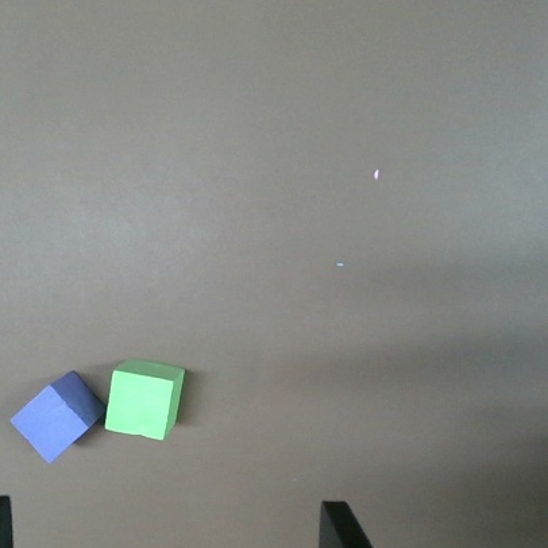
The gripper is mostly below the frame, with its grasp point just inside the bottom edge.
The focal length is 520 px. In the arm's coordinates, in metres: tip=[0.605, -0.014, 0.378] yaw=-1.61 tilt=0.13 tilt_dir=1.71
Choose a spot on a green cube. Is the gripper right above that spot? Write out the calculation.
Green cube: at (146, 388)
Spot straight below the gripper: (238, 348)
Offset right in the image ≈ -0.085 m
Offset up in the image ≈ -0.029 m
Image right, in the arm's axes = (cos(yaw), sin(yaw)) = (cos(-1.61), sin(-1.61)) = (-0.039, -0.999)
Image up, in the arm's axes = (-sin(yaw), cos(yaw)) = (0.999, -0.039)
Move = offset right × image right + offset up × image up = -0.085 × (-0.039, -0.999) + (-0.029) × (0.999, -0.039) = (-0.026, 0.086) m
New position = tip + move = (0.605, -0.014) + (-0.026, 0.086) = (0.579, 0.072) m
Length of the move = √((-0.026)² + 0.086²) = 0.090 m
Lined up (within 0.02 m)? 0.090 ≥ 0.02, so no
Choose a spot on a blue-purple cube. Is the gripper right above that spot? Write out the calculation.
Blue-purple cube: at (62, 412)
Spot straight below the gripper: (238, 348)
Offset right in the image ≈ -0.171 m
Offset up in the image ≈ -0.056 m
Image right, in the arm's axes = (cos(yaw), sin(yaw)) = (cos(-1.61), sin(-1.61)) = (-0.039, -0.999)
Image up, in the arm's axes = (-sin(yaw), cos(yaw)) = (0.999, -0.039)
Move = offset right × image right + offset up × image up = -0.171 × (-0.039, -0.999) + (-0.056) × (0.999, -0.039) = (-0.049, 0.173) m
New position = tip + move = (0.605, -0.014) + (-0.049, 0.173) = (0.556, 0.159) m
Length of the move = √((-0.049)² + 0.173²) = 0.180 m
Lined up (within 0.02 m)? 0.180 ≥ 0.02, so no
